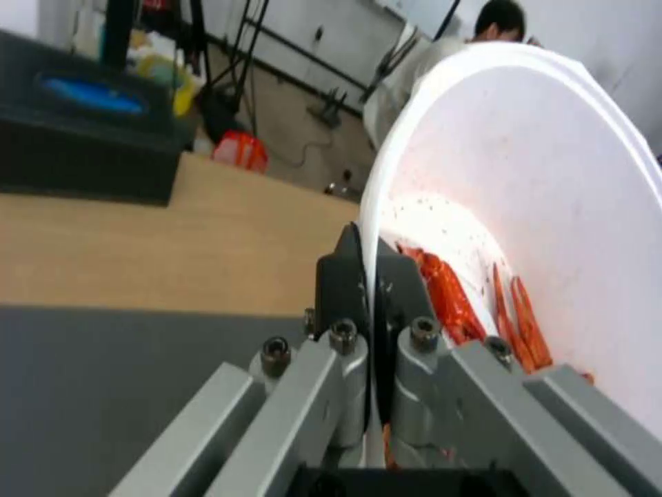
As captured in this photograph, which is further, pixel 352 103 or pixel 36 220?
pixel 352 103

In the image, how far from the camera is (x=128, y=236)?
0.473 m

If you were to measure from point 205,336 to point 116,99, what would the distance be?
0.909ft

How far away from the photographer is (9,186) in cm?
41.2

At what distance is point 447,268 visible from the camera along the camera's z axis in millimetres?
204

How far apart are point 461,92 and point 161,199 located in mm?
482

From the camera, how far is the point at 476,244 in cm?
21.9

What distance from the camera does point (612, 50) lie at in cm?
343.3

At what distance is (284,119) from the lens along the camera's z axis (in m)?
2.692

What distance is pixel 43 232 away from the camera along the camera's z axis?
0.413 m

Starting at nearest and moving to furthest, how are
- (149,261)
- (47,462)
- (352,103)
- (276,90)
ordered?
(47,462), (149,261), (276,90), (352,103)

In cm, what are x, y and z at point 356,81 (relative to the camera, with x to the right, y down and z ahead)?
(23.4, -122.3, 328.9)

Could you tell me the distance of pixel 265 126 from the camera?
247.2 cm

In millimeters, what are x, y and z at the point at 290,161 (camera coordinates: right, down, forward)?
(-297, -468, 2416)

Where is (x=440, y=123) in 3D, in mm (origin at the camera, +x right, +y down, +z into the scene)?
(58, -50, 180)

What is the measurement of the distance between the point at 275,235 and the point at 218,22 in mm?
2530

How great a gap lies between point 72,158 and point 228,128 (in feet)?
5.190

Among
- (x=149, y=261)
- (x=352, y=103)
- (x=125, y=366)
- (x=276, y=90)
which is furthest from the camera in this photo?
(x=352, y=103)

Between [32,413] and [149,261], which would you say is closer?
[32,413]

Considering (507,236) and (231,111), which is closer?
(507,236)

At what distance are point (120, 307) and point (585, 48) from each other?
4.388 m

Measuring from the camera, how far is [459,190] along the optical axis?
0.699 feet

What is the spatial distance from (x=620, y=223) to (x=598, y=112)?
0.050 meters
